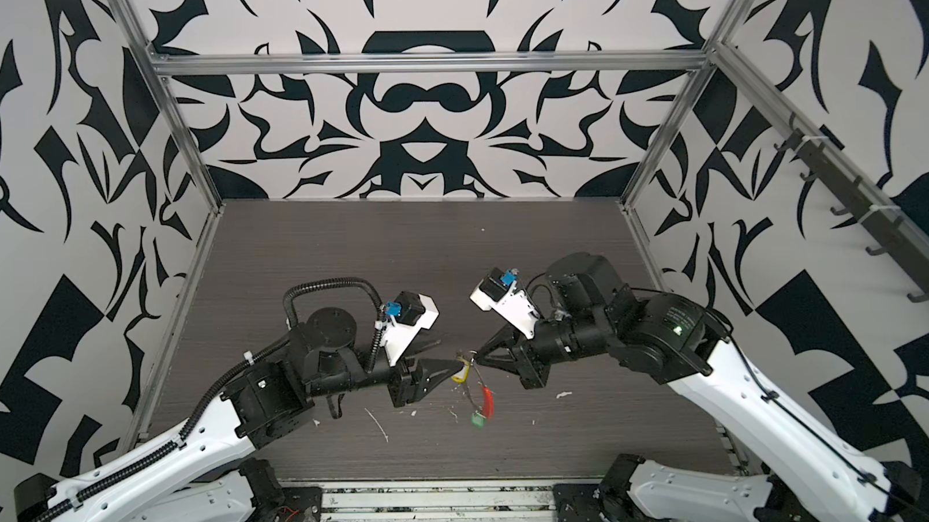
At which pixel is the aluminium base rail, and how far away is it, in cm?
(352, 511), 76.2 cm
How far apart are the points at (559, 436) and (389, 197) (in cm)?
74.7
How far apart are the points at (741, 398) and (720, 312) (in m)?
0.634
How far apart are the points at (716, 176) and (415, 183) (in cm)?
70.3
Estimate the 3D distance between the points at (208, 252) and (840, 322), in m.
1.303
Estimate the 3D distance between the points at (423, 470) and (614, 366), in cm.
46.7
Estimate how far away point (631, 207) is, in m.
1.272
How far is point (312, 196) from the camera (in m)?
1.256
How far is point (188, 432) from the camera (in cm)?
45.4
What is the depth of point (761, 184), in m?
0.820
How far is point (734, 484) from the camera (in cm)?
52.5
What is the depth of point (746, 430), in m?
0.421
